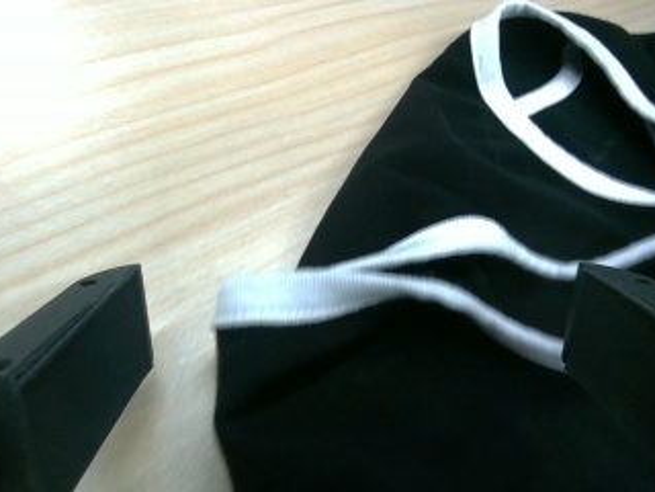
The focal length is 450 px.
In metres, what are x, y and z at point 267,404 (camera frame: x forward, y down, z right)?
(0.093, 0.033, -0.013)

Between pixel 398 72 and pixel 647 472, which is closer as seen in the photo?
pixel 647 472

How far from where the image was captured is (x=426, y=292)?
10.7 centimetres

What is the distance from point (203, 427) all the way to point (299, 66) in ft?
0.44

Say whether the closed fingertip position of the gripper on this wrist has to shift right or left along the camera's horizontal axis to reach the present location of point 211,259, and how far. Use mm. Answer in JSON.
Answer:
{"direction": "left", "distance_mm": 41}

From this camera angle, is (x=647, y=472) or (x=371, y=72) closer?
(x=647, y=472)

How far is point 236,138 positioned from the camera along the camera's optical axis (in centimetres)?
14.9

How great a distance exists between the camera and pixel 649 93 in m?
0.20

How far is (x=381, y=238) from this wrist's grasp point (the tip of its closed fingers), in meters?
0.02

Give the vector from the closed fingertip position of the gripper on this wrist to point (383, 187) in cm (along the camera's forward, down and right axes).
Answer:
(2.5, -2.6, 0.9)

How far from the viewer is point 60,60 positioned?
0.485ft

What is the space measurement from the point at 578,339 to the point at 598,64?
0.16m

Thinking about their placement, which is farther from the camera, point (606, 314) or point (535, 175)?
point (535, 175)

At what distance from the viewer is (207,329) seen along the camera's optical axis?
0.365ft

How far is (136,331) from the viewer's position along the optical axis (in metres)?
0.08

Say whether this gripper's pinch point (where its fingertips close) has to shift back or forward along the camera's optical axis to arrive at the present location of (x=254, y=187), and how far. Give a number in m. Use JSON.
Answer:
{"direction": "forward", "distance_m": 0.027}

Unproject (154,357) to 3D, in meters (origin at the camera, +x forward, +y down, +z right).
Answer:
(0.109, 0.028, -0.043)

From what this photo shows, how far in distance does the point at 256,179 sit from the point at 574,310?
0.10m

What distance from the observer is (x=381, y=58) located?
18.7 cm

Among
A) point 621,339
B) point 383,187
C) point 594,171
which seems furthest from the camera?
point 594,171

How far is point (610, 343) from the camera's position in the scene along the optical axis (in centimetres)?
7.9

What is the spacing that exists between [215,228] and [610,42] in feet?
0.65

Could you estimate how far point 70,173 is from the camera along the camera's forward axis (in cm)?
12.8

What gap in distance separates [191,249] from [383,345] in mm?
60

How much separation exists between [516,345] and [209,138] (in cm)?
11.1

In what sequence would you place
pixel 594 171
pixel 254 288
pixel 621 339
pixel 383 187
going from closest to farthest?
1. pixel 621 339
2. pixel 254 288
3. pixel 383 187
4. pixel 594 171

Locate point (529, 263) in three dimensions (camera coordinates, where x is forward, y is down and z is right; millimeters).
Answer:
(136, 5, 61)
